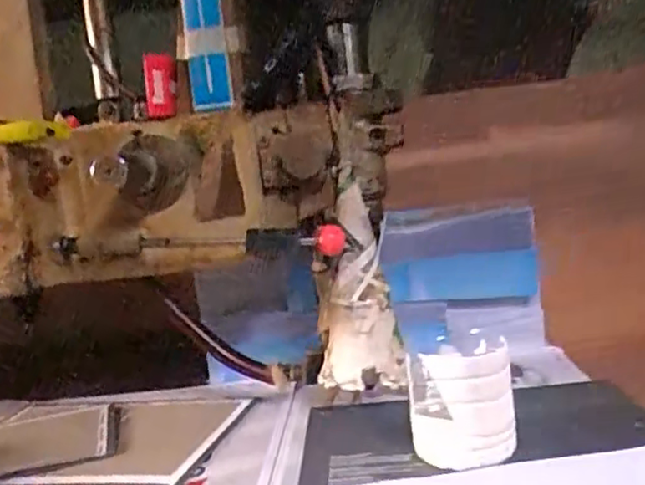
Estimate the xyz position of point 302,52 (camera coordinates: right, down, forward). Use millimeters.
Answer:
(-21, -192, 662)

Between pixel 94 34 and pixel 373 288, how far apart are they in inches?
15.53

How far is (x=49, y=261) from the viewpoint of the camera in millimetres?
610

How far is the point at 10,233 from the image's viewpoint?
1.865 ft

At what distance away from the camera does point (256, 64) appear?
695 millimetres

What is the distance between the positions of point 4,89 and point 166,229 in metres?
0.27

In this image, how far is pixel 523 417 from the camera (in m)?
0.69

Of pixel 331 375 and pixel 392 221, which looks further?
pixel 392 221

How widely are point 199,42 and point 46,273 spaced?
282 millimetres

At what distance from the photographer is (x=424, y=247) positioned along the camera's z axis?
2.679ft

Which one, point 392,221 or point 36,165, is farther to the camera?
point 392,221

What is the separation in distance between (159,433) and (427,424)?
14.40 inches

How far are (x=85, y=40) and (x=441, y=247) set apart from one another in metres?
0.47

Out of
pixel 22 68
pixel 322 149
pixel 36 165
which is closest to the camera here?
pixel 36 165

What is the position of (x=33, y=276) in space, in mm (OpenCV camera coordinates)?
(-253, 30, 577)

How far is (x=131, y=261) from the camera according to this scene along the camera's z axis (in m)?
0.67

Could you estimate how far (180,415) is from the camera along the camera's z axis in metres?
0.78

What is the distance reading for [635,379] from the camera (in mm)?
1390

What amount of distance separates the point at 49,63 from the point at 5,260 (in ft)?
0.84

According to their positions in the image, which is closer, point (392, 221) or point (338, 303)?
point (338, 303)

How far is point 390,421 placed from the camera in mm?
675

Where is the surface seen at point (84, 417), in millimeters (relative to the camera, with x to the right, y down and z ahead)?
(-290, 214, 803)

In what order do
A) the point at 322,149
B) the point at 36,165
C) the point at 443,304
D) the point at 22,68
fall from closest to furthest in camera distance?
the point at 36,165
the point at 322,149
the point at 22,68
the point at 443,304
